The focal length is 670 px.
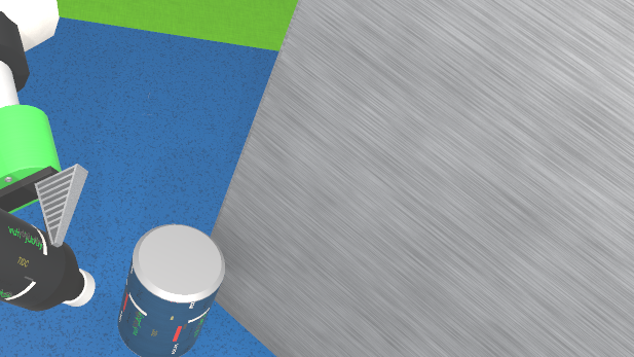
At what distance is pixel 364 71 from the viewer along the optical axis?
413mm

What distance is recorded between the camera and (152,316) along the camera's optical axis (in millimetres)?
520

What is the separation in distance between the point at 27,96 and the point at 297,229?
38.7cm

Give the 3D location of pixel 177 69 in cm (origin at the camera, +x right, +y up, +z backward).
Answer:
(-17.4, 13.5, -83.1)

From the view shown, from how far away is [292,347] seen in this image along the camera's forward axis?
0.597 m

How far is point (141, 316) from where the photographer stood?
20.74 inches

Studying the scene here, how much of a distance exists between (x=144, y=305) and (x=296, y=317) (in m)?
0.132

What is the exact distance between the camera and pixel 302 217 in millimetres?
507

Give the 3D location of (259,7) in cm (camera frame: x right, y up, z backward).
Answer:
(-21.7, 63.8, -254.2)

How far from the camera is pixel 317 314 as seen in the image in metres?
0.553

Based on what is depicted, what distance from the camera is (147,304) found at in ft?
1.677

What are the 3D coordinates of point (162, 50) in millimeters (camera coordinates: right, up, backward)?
(-194, 161, -845)

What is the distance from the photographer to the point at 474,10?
0.356 m

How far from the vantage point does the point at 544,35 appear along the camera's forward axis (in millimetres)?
342
